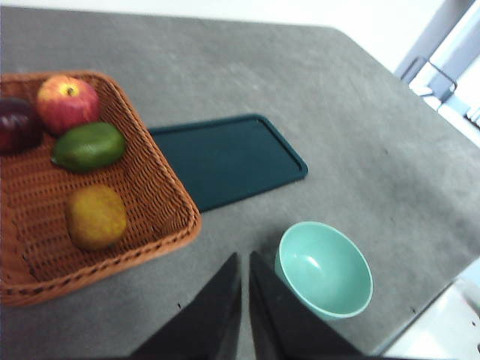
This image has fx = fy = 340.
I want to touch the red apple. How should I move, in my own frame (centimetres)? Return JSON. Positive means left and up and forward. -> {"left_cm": 21, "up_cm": 2, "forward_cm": 30}
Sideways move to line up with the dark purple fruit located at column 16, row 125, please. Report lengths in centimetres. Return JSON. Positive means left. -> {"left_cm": 25}
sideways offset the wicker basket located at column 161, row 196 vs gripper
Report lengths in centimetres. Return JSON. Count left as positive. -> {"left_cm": 10}
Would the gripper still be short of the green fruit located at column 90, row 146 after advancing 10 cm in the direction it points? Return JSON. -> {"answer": true}
